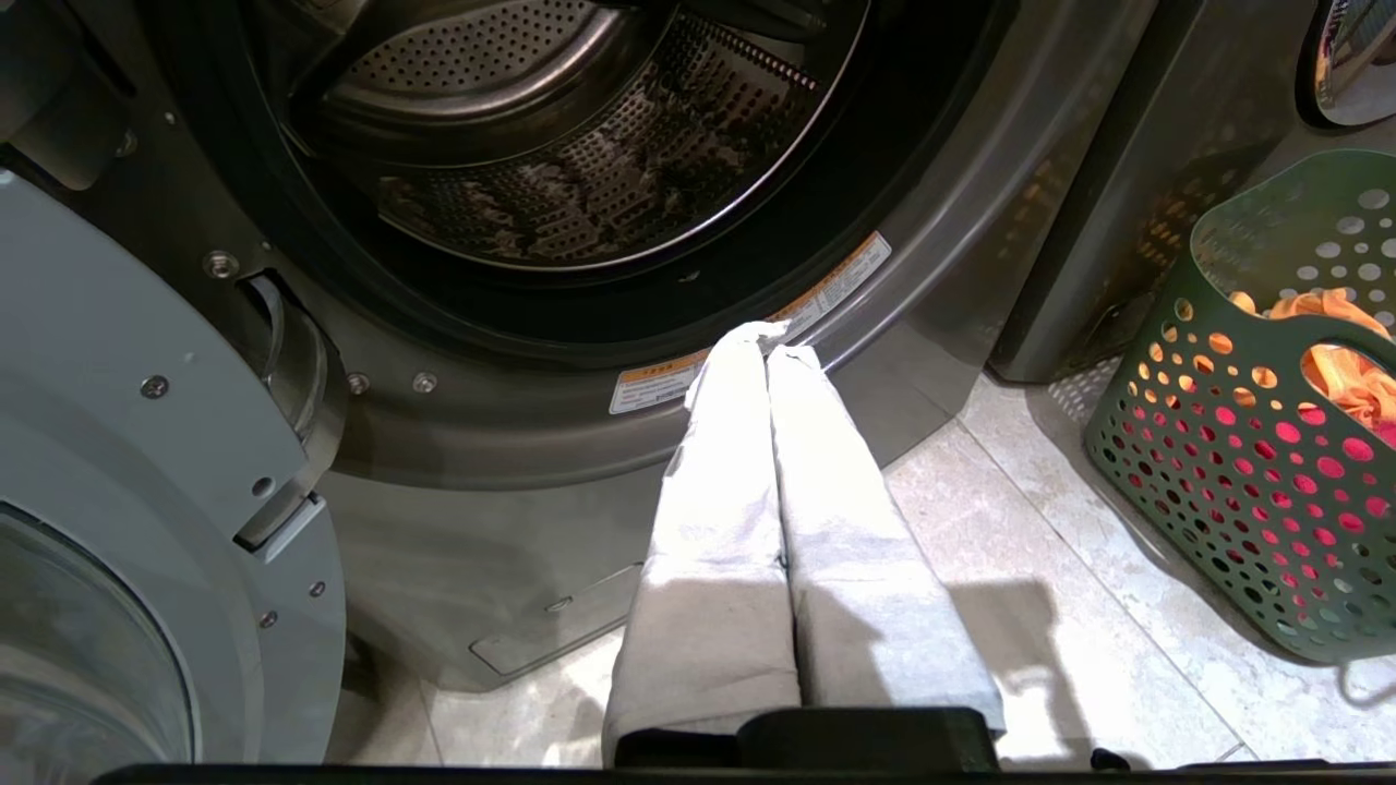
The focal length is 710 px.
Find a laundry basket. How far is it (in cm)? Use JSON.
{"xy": [1243, 461], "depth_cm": 60.8}
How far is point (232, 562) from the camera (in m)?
0.262
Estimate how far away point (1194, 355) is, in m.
0.609
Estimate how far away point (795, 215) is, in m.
0.543
